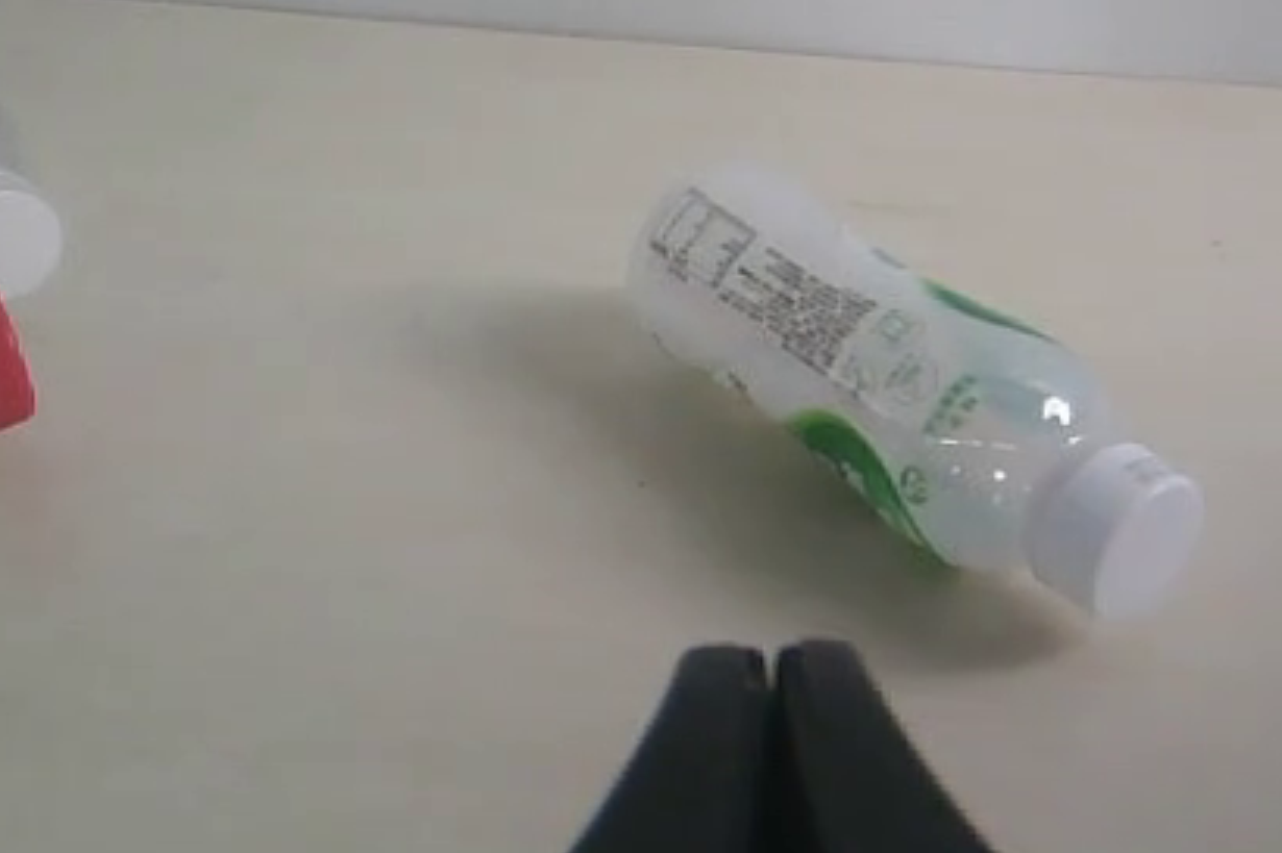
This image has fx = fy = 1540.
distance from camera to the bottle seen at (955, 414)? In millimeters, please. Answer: Depth: 356 millimeters.
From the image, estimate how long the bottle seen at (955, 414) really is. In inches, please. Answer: Roughly 6.7 inches at its longest.
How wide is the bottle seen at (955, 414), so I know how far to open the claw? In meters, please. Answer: Around 0.056 meters, I'd say.
